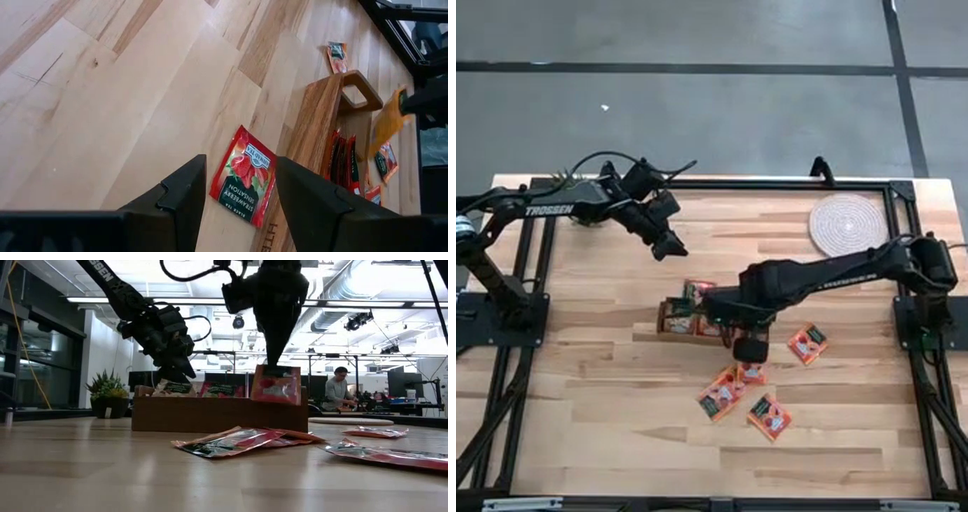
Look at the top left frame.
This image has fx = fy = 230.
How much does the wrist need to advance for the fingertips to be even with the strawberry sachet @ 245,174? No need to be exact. Around 4 in
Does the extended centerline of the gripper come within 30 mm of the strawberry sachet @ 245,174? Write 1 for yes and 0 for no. 0
